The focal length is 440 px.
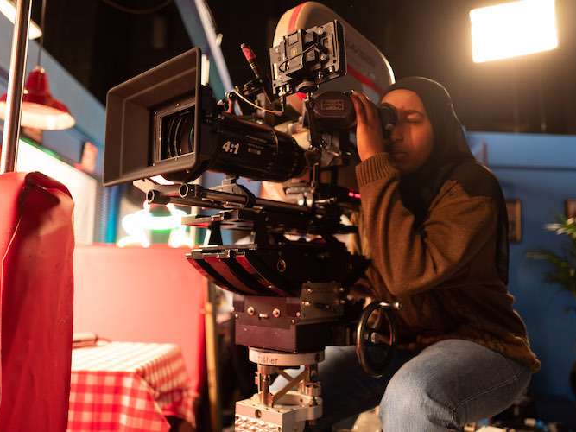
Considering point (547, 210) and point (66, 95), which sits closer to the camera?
point (66, 95)

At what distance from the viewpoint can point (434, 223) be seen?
1.03m

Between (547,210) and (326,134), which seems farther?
(547,210)

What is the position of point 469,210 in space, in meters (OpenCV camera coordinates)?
(0.41, -0.01, 1.01)

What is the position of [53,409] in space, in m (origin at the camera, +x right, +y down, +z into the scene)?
(-0.42, 0.35, 0.79)

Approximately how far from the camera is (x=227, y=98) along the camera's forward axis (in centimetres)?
100

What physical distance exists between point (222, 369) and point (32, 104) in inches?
75.7

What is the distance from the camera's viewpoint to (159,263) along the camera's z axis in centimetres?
188

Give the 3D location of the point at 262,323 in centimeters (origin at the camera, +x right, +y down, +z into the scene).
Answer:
(-5, 22, 91)

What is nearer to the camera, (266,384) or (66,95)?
(266,384)

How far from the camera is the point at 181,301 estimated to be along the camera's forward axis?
6.03 ft

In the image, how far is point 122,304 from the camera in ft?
6.13

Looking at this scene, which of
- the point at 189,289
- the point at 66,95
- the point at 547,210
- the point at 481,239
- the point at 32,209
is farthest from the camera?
the point at 547,210

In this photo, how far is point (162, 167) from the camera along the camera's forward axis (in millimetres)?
801

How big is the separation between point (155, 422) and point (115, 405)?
0.13m

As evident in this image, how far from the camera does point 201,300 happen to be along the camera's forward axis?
183 centimetres

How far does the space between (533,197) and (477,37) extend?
3247 mm

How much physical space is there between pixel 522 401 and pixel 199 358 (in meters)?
2.71

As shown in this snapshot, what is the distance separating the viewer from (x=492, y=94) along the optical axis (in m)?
4.78

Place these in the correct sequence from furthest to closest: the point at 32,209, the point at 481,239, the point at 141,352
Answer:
the point at 141,352 > the point at 481,239 > the point at 32,209

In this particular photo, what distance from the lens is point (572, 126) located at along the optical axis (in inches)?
224

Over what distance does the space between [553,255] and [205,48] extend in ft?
11.9

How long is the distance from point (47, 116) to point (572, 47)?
4.20m
